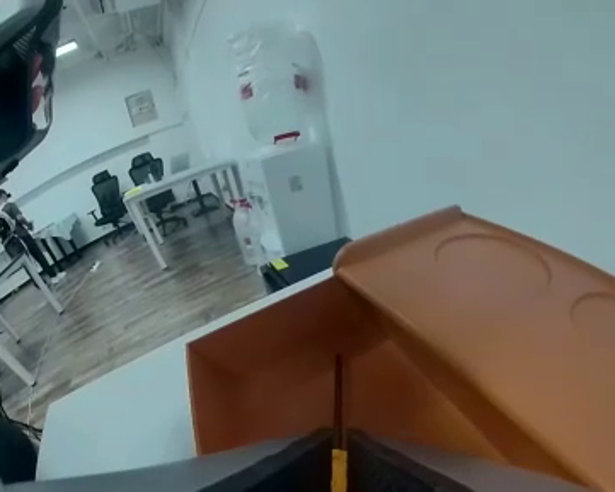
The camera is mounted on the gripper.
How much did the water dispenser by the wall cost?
I can't tell its price from a photo.
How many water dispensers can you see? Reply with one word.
One
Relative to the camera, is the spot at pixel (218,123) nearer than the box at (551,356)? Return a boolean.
False
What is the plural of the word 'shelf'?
Shelves
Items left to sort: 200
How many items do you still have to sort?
200 items
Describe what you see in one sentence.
My gripper is over an open orange box on a white surface, with a water dispenser, white tables and black office chairs in the room behind it.
